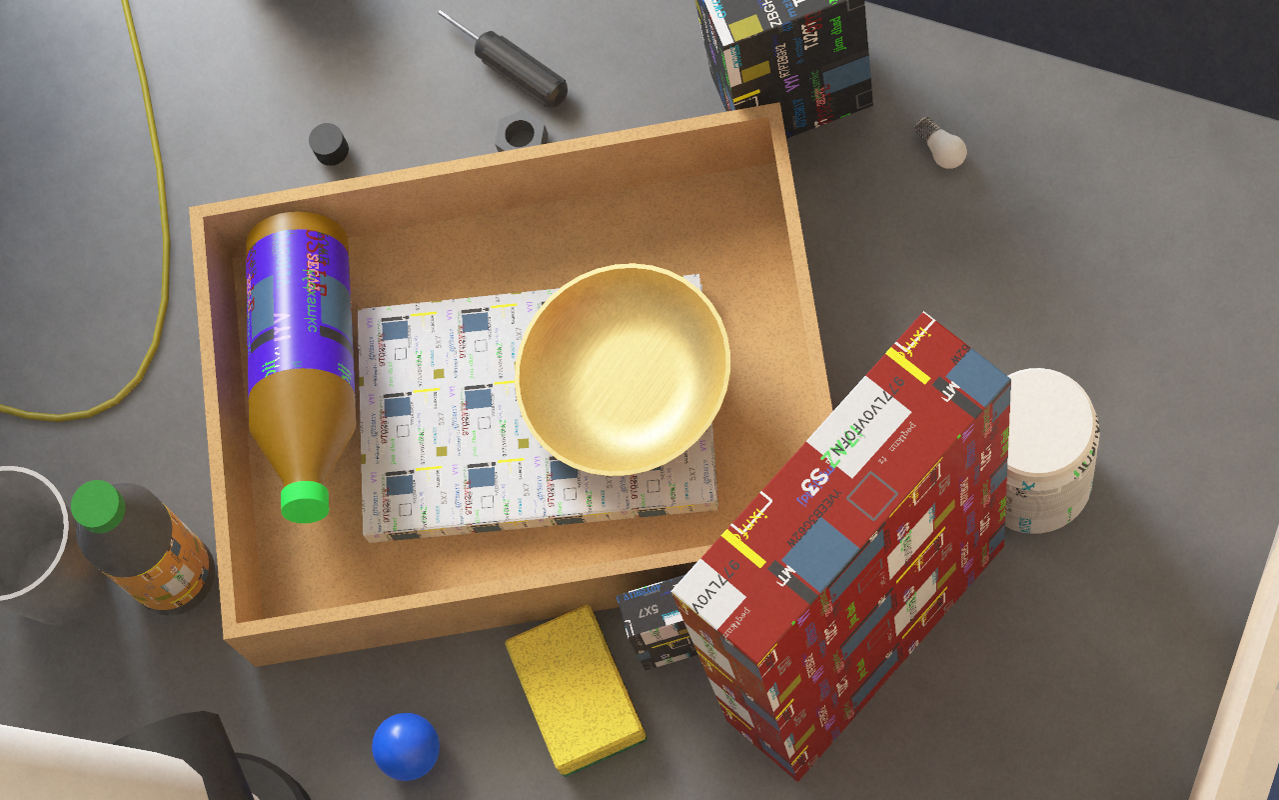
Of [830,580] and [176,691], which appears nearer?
[830,580]

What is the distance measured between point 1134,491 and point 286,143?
63.5 centimetres

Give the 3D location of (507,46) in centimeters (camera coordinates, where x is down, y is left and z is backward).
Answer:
(-24.6, 9.2, -176.5)

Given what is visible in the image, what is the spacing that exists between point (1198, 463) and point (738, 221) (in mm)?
346

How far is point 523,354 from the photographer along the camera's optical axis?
1663 mm

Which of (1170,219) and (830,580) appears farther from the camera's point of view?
(1170,219)

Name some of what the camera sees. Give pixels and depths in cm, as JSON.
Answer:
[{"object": "cup", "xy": [37, 548], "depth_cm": 170.4}, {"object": "sponge", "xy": [576, 691], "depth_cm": 160.2}]

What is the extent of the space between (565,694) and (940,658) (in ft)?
0.785

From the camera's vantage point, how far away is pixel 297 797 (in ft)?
5.231

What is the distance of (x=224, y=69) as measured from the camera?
1812 millimetres

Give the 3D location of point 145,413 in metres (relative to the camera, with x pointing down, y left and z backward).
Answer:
(0.009, 0.337, -1.731)

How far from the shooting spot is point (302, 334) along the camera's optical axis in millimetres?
1635

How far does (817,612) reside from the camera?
1324mm

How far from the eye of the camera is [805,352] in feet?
5.523

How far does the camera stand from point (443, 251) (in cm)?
174.0

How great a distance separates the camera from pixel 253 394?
5.344 feet

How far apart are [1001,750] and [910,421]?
343 mm

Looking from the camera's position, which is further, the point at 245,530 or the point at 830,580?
the point at 245,530
